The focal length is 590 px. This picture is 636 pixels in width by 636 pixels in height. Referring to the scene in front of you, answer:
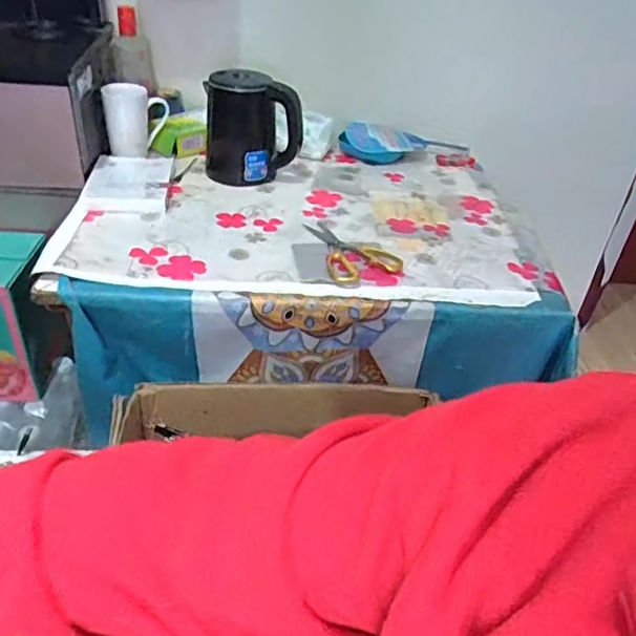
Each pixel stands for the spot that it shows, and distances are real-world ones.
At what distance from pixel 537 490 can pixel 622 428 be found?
0.042m

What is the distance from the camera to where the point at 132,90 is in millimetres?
1028

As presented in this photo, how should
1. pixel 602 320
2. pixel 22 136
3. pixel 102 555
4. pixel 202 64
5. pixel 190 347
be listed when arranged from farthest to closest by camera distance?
pixel 602 320 > pixel 202 64 > pixel 22 136 > pixel 190 347 > pixel 102 555

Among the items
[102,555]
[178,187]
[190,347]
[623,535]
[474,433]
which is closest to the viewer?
[623,535]

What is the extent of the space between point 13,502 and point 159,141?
902 mm

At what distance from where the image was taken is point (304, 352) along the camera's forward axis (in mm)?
822

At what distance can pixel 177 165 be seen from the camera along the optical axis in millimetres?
1079

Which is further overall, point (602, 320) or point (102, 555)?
point (602, 320)

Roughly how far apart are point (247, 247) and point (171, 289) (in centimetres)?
15.2

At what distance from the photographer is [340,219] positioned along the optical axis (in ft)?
3.143

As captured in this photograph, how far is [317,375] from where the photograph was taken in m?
0.852

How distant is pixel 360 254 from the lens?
869mm

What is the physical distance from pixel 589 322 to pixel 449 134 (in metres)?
0.728

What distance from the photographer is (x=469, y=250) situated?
3.031 ft

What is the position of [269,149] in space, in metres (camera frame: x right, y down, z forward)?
(-0.085, -0.294, 1.034)

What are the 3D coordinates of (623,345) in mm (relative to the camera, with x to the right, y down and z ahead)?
(874, 79, 1690)

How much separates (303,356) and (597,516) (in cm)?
63.2

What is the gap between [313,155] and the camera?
3.814 feet

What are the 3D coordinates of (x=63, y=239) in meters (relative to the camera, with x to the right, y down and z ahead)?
(-0.357, -0.110, 0.830)

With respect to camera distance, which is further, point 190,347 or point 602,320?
point 602,320

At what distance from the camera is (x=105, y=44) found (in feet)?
3.425

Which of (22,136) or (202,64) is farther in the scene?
(202,64)

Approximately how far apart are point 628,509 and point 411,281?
2.130ft
